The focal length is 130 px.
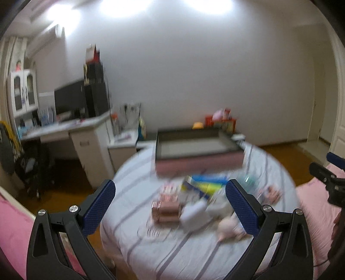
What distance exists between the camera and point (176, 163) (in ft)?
1.209

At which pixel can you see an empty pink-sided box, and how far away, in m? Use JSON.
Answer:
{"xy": [198, 166], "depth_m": 0.376}

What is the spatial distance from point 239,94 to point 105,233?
1.811 m

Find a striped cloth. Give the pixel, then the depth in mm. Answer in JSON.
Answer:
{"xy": [140, 241], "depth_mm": 193}

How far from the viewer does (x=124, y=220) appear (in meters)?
0.237

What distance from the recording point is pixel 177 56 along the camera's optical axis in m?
1.260

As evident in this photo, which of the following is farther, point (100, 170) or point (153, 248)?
point (100, 170)

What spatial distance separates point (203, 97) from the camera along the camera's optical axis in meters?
1.467

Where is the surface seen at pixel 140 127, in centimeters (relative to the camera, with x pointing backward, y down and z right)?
(-139.1, -15.8, -30.5)

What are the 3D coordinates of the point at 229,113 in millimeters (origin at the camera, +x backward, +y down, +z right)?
(-1556, -361, 781)

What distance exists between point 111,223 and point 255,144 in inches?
83.92

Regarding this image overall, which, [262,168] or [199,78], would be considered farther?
[199,78]

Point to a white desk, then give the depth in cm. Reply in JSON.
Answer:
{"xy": [65, 129], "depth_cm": 97.3}

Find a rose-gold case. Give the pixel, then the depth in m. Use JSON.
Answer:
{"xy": [165, 212], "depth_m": 0.228}

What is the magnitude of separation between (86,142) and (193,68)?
53.59 inches

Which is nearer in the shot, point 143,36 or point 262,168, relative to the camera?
point 262,168

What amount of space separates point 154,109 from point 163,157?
1218mm

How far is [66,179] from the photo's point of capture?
1370mm

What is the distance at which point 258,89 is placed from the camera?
142.8cm

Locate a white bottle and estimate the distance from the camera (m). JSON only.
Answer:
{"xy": [193, 212], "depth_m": 0.207}

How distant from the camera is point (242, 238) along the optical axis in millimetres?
172

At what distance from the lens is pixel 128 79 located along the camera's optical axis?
1.337 metres
